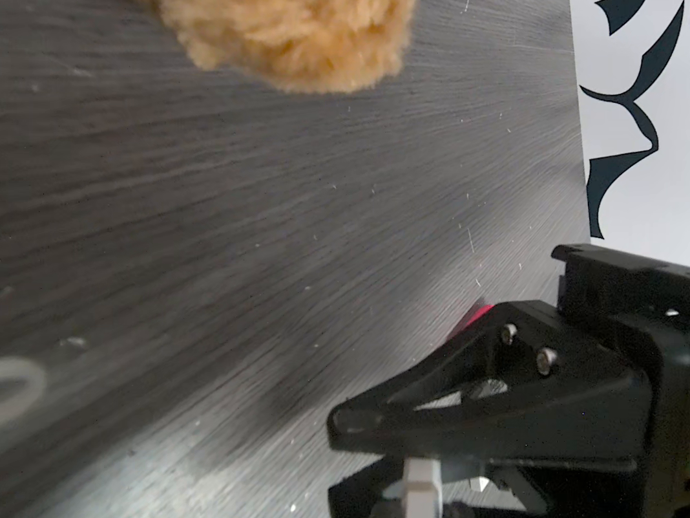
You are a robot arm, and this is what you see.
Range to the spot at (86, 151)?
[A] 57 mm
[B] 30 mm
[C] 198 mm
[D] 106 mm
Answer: D
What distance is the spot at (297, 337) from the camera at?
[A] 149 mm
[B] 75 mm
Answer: A
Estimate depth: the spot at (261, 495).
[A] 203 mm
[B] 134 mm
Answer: B
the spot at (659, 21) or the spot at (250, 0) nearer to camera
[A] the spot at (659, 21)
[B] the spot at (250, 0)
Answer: B
